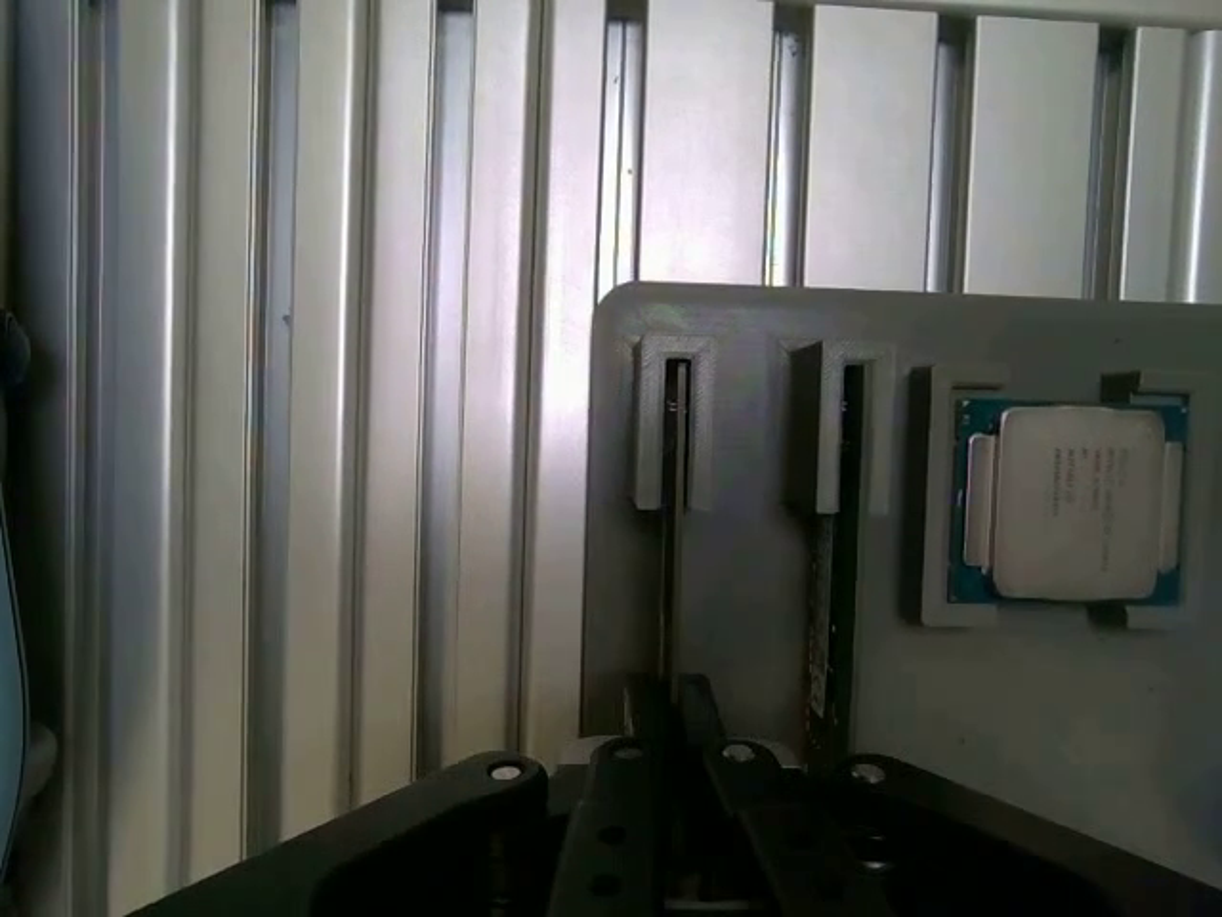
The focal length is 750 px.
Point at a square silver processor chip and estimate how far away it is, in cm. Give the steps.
Position in the image: (1079, 469)
Endpoints: (1072, 601), (1082, 407)
Span in the image = √((1082 − 1072)² + (601 − 407)²) = 194 px
Physical span ≈ 4.3 cm
Distance from the camera = focal length × physical span / span in the image = 750 × 4.3 / 194 = 16.6 cm
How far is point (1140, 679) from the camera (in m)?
0.178
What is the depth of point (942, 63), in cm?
18.3
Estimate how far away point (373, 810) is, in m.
0.090
